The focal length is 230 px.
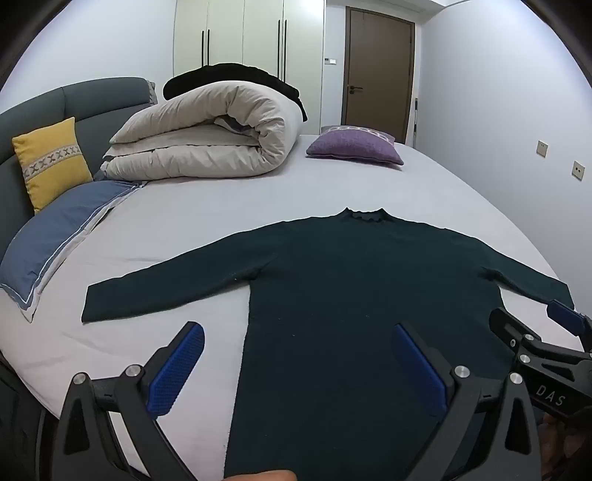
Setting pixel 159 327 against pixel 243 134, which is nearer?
pixel 159 327

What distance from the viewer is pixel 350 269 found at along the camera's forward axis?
0.377 metres

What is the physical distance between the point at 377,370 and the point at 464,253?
360 mm

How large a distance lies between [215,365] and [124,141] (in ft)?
3.329

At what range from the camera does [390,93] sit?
2094 mm

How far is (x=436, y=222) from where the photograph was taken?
516 mm

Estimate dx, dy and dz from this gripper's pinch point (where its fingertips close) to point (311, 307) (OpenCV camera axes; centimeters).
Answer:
(2.1, 3.6, 18.1)

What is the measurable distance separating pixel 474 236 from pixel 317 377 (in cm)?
55.1

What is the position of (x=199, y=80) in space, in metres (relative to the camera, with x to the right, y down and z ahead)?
(-0.376, -0.680, 0.622)

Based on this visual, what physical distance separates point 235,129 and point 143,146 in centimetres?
40.6

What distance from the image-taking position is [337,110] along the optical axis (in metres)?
2.350

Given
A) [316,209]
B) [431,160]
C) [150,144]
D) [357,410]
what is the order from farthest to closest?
[431,160] → [150,144] → [316,209] → [357,410]

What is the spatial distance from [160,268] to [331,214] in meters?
0.396

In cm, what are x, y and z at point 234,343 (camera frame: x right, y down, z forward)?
(-8.1, 11.5, 27.7)

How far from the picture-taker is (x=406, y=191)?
666mm

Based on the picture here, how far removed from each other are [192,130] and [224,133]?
5.28 inches

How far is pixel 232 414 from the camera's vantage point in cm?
20.2

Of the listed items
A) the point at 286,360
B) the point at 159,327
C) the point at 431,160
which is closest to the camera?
the point at 286,360

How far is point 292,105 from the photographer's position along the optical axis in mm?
800

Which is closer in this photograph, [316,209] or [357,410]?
[357,410]

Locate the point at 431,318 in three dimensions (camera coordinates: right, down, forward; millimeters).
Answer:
(203, 93, 290)

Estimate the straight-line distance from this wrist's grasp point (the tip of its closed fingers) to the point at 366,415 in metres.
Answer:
0.154

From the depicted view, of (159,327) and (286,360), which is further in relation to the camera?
(159,327)

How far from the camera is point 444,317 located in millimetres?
290

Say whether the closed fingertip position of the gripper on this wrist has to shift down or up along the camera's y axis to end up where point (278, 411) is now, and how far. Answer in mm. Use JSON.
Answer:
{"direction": "down", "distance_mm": 127}

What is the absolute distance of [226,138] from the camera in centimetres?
70.2

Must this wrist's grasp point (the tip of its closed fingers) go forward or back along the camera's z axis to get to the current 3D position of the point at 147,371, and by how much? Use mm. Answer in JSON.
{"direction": "back", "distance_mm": 65}
